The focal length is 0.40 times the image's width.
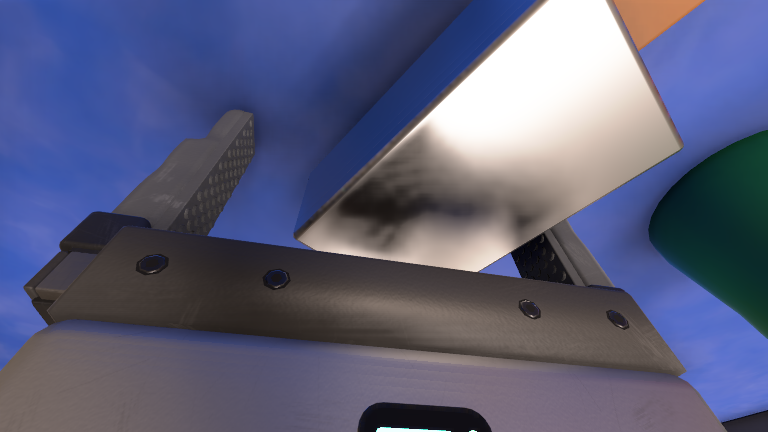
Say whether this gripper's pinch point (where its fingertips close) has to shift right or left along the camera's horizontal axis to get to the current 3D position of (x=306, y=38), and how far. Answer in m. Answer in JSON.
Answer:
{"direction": "left", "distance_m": 0.027}

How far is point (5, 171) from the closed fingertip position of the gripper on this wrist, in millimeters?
177

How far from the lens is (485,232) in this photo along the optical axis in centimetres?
10.5

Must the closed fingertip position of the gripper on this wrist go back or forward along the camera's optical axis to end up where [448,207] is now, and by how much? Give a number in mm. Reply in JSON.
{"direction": "back", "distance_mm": 52}

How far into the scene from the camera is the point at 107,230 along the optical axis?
70 mm

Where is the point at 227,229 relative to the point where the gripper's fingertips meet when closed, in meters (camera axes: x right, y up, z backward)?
(-0.085, -0.035, -0.030)

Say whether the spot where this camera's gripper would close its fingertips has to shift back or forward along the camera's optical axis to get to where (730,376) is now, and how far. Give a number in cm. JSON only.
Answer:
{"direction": "forward", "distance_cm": 16.3}

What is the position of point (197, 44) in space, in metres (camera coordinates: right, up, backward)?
(-0.070, 0.064, -0.122)

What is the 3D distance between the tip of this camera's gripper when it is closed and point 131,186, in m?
0.124

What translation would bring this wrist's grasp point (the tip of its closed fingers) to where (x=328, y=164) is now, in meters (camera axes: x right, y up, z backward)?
(-0.018, -0.008, 0.031)

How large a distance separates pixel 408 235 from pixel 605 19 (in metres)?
0.071

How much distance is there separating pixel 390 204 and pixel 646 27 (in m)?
0.087

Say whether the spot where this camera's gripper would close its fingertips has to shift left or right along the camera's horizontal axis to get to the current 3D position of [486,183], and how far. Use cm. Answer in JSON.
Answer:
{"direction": "right", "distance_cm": 3.1}

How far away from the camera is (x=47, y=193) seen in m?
0.163

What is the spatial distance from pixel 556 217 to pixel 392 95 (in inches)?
2.55

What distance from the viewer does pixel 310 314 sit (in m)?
0.055

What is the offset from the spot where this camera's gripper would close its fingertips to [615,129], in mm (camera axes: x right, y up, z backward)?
(61, -5, 67)

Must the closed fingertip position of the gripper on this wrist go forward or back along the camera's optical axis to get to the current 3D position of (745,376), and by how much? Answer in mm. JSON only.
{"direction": "forward", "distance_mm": 164}

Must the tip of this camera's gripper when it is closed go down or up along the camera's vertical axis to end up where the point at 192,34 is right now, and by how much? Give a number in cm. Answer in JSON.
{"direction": "up", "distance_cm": 4.0}

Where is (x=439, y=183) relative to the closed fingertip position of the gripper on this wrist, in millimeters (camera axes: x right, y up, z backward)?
(18, -18, 58)
